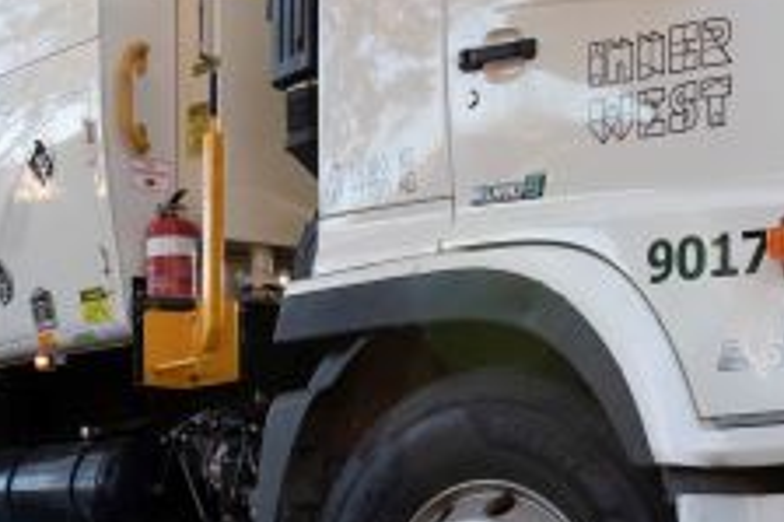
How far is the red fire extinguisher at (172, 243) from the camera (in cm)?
562.5
